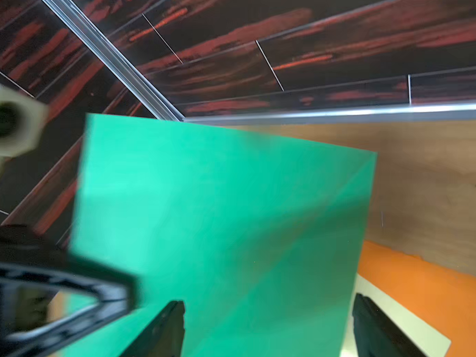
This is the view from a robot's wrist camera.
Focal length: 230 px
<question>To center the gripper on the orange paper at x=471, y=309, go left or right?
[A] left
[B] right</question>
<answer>B</answer>
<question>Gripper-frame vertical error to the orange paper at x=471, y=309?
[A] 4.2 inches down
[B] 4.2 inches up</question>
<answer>A</answer>
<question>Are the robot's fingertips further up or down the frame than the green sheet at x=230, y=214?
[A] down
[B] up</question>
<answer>A</answer>
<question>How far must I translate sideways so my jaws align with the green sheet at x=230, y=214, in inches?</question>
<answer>0.7 inches left</answer>
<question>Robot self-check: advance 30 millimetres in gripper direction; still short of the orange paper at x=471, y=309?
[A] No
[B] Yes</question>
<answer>B</answer>
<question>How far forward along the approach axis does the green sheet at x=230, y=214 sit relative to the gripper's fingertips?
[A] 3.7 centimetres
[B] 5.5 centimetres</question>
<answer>A</answer>
